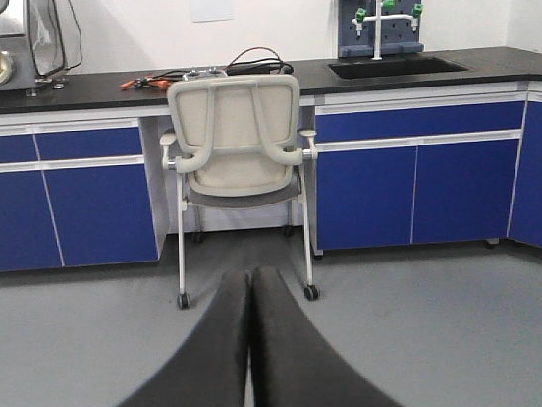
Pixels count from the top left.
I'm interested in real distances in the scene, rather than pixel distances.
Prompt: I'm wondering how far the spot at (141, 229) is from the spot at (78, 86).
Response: 0.68 metres

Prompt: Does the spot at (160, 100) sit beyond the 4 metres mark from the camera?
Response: No

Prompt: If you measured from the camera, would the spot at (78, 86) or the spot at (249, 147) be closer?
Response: The spot at (249, 147)

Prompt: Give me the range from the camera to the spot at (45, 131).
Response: 1.74 metres

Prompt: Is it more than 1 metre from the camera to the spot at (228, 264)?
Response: Yes

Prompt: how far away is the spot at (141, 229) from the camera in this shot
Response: 1.94 metres

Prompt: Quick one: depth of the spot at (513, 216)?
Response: 2.01 metres

